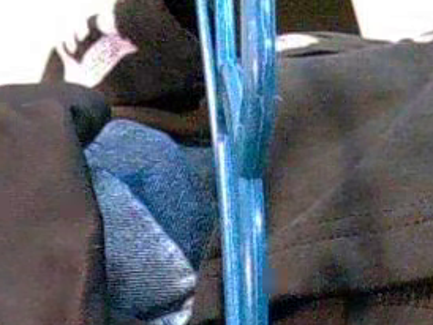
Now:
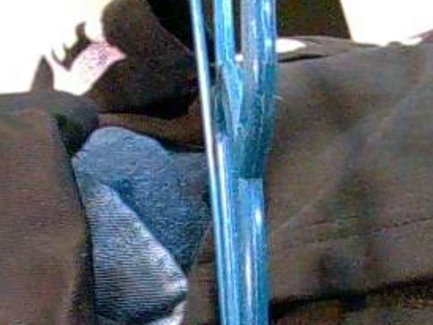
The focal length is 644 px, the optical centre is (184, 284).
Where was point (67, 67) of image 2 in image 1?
[78, 59]
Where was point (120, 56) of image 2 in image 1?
[132, 48]
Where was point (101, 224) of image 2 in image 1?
[112, 217]
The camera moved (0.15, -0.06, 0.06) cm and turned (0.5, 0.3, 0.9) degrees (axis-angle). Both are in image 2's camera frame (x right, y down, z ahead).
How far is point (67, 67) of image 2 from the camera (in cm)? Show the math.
Match in image 1: (78, 59)
Lens distortion: small
Corrected for the turn = (78, 59) rotated by (-0.5, -0.3, -0.9) degrees = (71, 67)
Parallax in x = 71 − 67 = 4 px, too small to triangulate
Depth ≈ 24.0 cm
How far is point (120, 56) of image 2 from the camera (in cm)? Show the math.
Match in image 1: (132, 48)
Lens distortion: small
Corrected for the turn = (132, 48) rotated by (-0.5, -0.3, -0.9) degrees = (125, 55)
Parallax in x = 125 − 120 = 5 px, too small to triangulate
Depth ≈ 22.3 cm
